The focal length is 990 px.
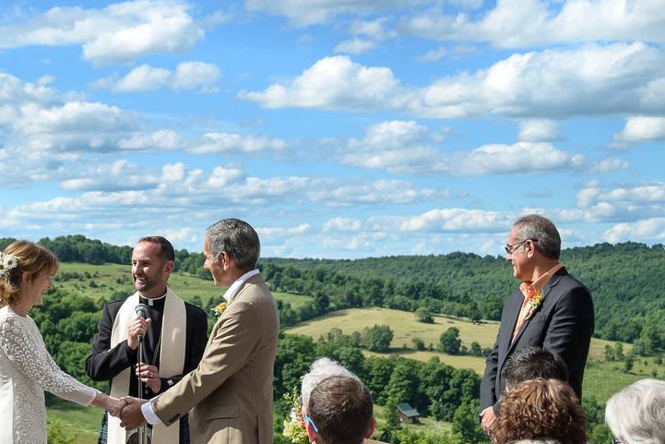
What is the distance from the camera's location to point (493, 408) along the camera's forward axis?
4.98 meters

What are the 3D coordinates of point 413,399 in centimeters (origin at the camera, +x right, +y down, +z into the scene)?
(532, 1160, 6469)

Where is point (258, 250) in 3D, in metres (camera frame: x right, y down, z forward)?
(-0.41, 0.16, 5.46)

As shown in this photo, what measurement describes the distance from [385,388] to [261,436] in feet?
207

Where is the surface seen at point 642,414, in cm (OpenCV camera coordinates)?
(101, 63, 324)

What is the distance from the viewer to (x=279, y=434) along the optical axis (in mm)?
40234

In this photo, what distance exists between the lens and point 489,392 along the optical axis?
591 cm

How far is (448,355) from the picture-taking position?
75.0 meters

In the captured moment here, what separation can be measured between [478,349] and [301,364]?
25.9 meters

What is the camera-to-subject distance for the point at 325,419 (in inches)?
141

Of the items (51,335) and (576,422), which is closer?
(576,422)

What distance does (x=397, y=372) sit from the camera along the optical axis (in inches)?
2657

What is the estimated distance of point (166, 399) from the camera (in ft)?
17.8

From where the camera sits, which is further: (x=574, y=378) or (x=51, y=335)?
(x=51, y=335)

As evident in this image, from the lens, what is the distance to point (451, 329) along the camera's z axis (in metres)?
77.7

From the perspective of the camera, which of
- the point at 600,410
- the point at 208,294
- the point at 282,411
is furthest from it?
the point at 208,294

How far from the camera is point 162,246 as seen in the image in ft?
20.3

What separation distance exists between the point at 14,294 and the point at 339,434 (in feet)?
8.35

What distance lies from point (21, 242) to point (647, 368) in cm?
7386

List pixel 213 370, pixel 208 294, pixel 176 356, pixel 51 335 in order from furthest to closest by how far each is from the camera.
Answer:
pixel 208 294
pixel 51 335
pixel 176 356
pixel 213 370

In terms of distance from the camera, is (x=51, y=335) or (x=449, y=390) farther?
(x=449, y=390)

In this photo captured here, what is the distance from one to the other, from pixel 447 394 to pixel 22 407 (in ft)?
201

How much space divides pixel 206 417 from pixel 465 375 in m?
61.4
